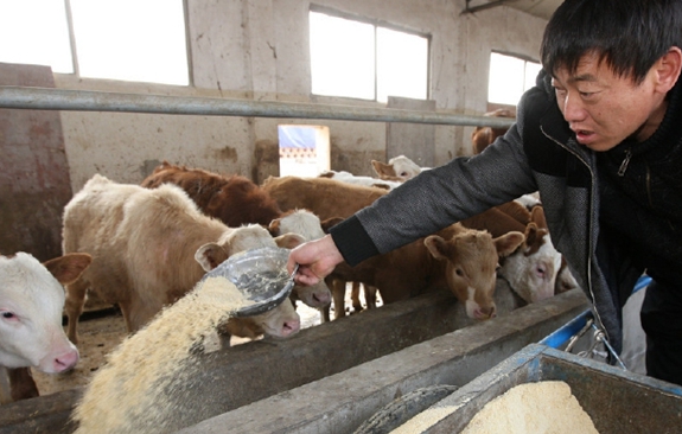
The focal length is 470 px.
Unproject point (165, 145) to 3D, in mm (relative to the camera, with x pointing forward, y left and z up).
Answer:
(8212, 2918, 1188)

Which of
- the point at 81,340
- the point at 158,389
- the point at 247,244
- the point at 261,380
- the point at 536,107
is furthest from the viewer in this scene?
the point at 81,340

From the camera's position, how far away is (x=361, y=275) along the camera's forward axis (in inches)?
160

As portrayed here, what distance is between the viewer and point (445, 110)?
1239 cm

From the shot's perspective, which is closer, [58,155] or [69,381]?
[69,381]

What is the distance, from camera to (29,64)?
6.36 metres

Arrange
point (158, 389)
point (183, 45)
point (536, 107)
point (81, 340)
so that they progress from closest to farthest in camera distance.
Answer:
point (536, 107) → point (158, 389) → point (81, 340) → point (183, 45)

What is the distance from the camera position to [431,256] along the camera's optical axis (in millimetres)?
3895

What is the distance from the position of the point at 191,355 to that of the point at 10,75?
585 centimetres

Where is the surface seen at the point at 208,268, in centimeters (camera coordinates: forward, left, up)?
(268, 73, -29)

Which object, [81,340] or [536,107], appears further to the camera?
[81,340]

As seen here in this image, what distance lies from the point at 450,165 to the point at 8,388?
3065 mm

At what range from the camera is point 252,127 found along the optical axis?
8.96m

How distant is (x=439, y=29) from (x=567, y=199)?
11605 millimetres

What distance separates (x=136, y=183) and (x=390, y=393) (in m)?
7.21

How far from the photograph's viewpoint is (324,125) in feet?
33.9

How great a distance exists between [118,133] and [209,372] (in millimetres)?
6559

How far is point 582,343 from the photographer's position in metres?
2.40

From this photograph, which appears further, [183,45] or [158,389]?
[183,45]

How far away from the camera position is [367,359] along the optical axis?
279 centimetres

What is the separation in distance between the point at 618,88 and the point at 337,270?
3168 millimetres

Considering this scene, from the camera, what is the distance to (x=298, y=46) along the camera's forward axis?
31.1 feet

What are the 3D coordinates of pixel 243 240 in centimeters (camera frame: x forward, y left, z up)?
(284, 57, -14)
